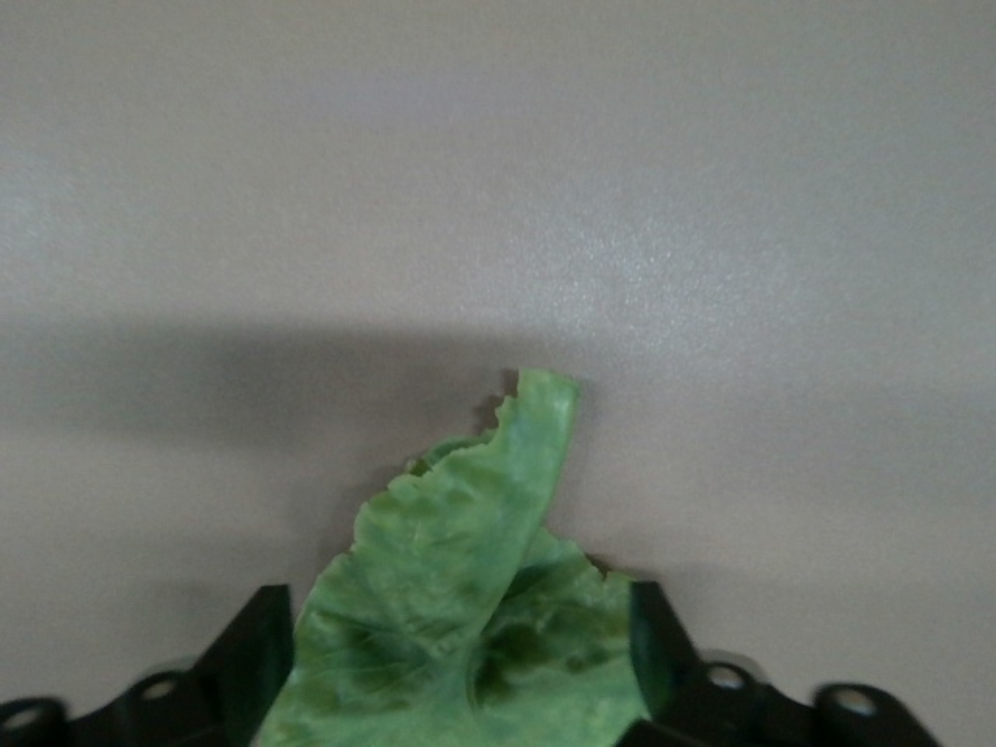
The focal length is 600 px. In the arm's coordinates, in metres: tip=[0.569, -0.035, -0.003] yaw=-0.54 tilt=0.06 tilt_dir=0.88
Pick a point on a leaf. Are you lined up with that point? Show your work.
Leaf: pixel (469, 606)
Spot straight below the gripper: (462, 595)
Gap right in the picture ≈ 0.002 m
Gap up in the picture ≈ 0.002 m
Picture right, in the arm's axes = (cos(yaw), sin(yaw)) = (cos(-0.54), sin(-0.54)) = (0.858, -0.514)
Picture up, in the arm's axes = (-sin(yaw), cos(yaw)) = (0.514, 0.858)
Move = gap right * picture right + gap up * picture up = 0.002 * (0.858, -0.514) + 0.002 * (0.514, 0.858) = (0.003, 0.001) m
Target = tip + move = (0.569, -0.035) + (0.003, 0.001) = (0.572, -0.034) m
Length of the move = sqrt(0.003^2 + 0.001^2) = 0.003 m
Lined up (within 0.02 m)? 0.003 < 0.02, so yes
